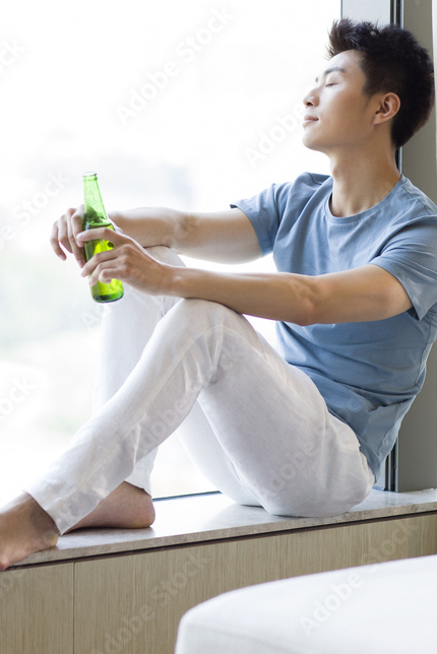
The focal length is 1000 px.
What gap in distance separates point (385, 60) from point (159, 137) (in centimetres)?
51

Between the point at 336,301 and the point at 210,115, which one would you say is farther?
the point at 210,115

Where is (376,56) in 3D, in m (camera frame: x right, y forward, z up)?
(0.33, 2.07, 0.57)

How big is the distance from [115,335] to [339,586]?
2.78 ft

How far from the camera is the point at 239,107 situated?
7.34 feet

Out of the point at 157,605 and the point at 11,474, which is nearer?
the point at 157,605

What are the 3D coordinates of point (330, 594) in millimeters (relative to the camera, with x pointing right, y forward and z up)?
(110, 995, -262)

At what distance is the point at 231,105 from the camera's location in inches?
87.7

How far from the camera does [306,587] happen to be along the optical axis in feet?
3.36

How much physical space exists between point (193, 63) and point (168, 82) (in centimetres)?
8

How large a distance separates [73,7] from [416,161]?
842 millimetres

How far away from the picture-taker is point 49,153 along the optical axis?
201 cm

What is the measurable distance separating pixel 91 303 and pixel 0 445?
345 mm

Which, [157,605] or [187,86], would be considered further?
[187,86]

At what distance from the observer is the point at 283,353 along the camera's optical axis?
6.85 ft

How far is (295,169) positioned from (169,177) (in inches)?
15.1

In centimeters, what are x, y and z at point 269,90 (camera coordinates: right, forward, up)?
(12, 228, 54)

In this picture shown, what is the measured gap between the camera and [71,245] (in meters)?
1.81

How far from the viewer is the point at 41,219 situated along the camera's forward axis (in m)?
2.02

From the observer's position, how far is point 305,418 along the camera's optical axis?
1751 millimetres

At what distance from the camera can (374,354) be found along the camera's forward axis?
76.4 inches
